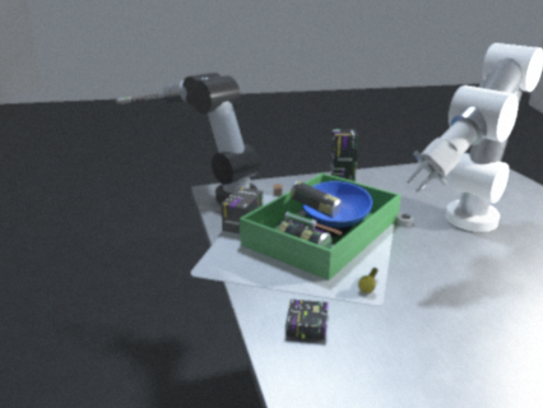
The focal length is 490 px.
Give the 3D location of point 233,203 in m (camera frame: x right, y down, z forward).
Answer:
(-0.095, -0.002, 1.280)

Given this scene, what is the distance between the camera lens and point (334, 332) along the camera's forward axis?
0.948 metres

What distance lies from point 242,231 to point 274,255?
104 millimetres

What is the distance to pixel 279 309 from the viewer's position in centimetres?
101.4

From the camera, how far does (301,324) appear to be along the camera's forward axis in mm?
927

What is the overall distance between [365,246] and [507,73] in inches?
21.85

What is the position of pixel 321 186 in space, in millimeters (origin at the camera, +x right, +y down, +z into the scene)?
(145, -49, 1385)

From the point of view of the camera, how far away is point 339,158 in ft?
4.834

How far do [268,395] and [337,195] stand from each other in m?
0.691

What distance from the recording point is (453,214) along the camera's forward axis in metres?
1.327

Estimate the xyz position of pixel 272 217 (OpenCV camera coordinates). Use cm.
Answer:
(0.4, 3.5, 131.4)

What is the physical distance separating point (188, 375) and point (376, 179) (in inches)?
37.08

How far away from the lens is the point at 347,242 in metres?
1.129

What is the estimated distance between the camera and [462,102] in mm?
1088

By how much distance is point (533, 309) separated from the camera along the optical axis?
1001 millimetres

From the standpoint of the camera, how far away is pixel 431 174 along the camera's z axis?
1031 millimetres
